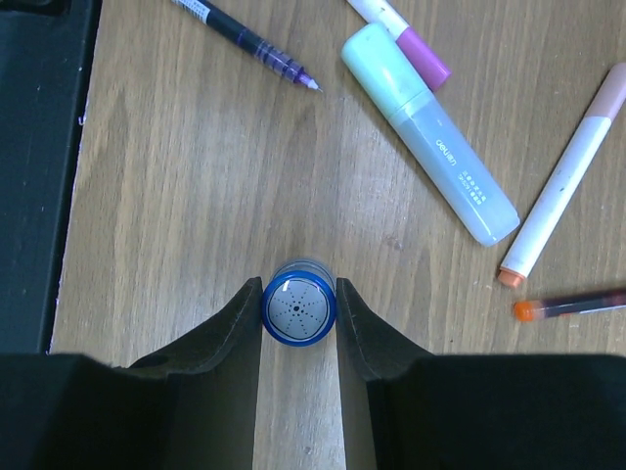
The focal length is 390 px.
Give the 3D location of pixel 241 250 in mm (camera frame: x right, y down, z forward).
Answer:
(-37, 7, 193)

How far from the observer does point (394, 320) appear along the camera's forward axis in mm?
194

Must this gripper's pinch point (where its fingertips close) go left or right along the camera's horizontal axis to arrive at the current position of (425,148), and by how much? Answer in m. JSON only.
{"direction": "right", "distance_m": 0.057}

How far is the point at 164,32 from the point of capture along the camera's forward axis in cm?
19.0

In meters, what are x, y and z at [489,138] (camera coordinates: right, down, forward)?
(0.088, -0.050, 0.193)

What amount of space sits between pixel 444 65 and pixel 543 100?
0.185 feet

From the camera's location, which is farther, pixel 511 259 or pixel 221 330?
pixel 511 259

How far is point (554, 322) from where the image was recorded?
19.5 centimetres

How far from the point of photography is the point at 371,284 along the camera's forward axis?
0.194 metres

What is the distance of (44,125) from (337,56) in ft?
0.496

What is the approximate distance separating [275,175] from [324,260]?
4.9 centimetres

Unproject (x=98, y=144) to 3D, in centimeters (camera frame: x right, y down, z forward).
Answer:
(-10.9, -4.6, 19.1)

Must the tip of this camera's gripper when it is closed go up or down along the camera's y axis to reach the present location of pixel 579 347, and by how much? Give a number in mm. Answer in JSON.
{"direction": "down", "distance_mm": 37}

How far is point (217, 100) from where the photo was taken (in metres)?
0.191

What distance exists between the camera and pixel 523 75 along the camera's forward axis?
0.632 feet

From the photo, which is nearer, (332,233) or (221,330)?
(221,330)

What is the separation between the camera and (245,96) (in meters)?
0.191

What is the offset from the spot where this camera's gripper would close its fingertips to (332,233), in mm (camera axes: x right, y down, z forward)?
(14, -21, 44)

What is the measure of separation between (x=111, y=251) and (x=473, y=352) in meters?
0.191

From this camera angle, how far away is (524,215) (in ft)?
0.636

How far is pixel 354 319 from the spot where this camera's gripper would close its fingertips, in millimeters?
50

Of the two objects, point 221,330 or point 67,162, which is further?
point 67,162

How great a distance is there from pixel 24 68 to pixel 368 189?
0.182m

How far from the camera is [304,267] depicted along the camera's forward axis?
0.473 ft

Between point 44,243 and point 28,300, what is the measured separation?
0.098ft
